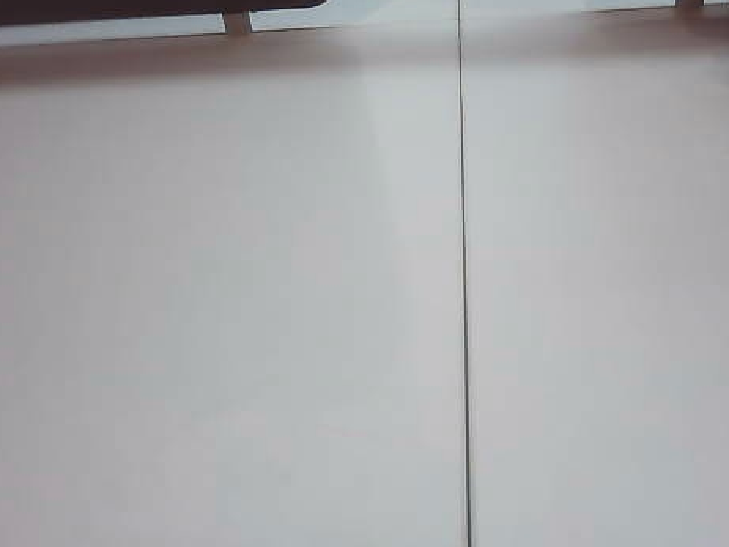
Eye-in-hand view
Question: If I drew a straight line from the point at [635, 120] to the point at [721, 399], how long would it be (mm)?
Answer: 249 millimetres

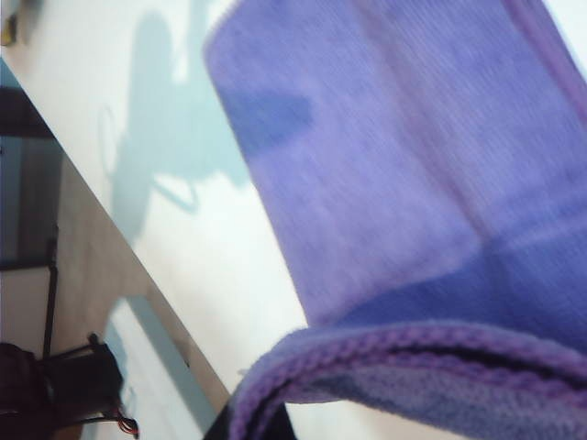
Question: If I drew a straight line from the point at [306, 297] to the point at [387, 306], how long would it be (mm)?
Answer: 54 millimetres

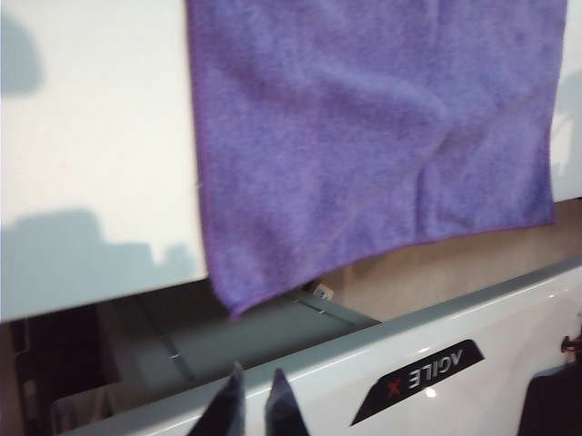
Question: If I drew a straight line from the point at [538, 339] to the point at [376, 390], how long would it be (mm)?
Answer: 219 millimetres

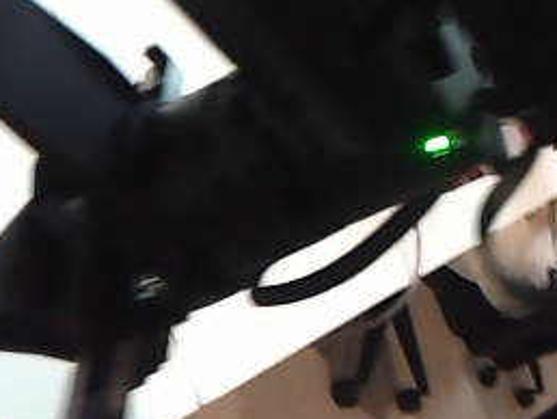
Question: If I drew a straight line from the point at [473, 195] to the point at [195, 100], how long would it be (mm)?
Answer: 1044 millimetres

